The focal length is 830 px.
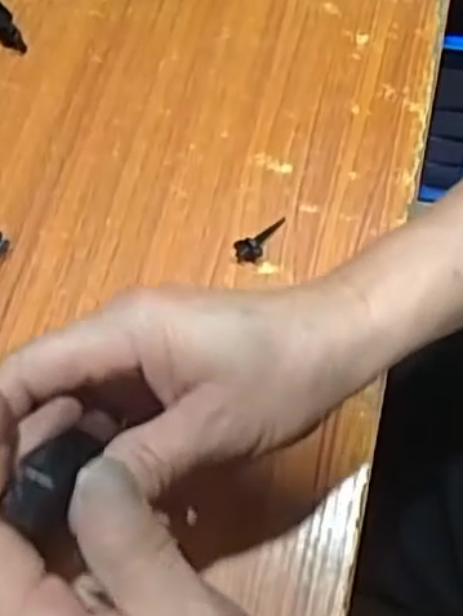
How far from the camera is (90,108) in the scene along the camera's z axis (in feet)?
1.446

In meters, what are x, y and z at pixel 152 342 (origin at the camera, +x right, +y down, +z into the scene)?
(-0.025, 0.011, 0.271)

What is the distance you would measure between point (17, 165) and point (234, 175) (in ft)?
0.369

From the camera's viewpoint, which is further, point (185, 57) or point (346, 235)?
point (185, 57)

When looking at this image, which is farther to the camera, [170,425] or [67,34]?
[67,34]

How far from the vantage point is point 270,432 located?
0.274 m

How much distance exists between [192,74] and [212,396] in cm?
23.5

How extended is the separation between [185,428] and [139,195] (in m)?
0.180

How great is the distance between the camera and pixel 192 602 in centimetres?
23.0

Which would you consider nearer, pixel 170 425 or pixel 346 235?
pixel 170 425

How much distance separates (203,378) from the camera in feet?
0.880

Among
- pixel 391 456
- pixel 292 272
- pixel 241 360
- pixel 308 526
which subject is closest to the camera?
pixel 241 360

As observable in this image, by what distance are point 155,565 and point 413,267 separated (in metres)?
0.135

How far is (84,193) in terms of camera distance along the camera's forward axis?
42.0 centimetres

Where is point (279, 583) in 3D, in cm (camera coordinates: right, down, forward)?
(1.9, 11.0, 33.7)

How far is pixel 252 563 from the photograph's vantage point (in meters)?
0.340

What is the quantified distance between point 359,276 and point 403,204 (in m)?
0.118

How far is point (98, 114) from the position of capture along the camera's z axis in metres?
0.438

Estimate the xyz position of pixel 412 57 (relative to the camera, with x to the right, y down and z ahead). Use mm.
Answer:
(95, -132, 429)

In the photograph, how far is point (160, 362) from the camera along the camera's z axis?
0.271m

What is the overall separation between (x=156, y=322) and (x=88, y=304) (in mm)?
135

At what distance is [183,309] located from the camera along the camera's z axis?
0.274 m

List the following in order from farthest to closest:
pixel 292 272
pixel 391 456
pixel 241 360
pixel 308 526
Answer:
pixel 391 456, pixel 292 272, pixel 308 526, pixel 241 360
